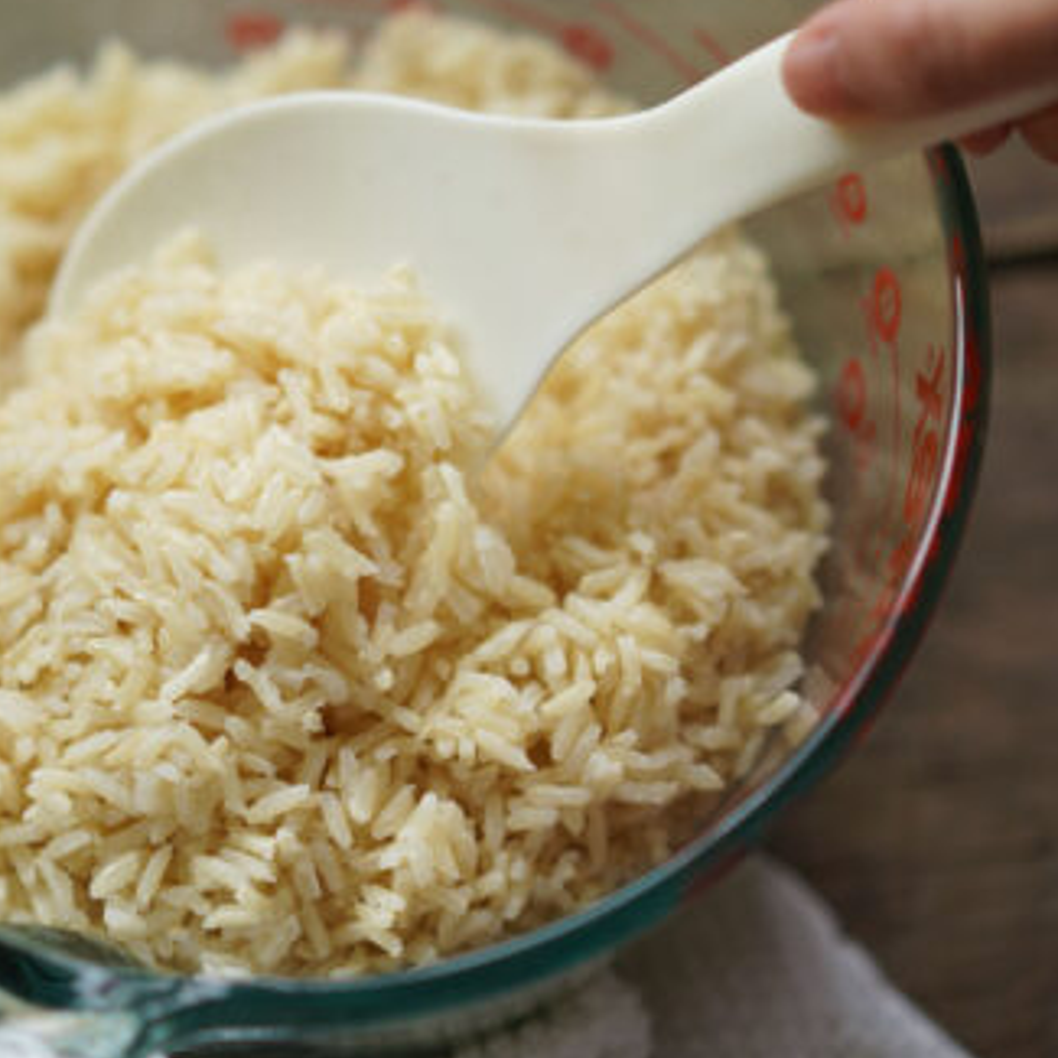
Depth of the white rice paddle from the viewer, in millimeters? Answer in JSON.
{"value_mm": 357}
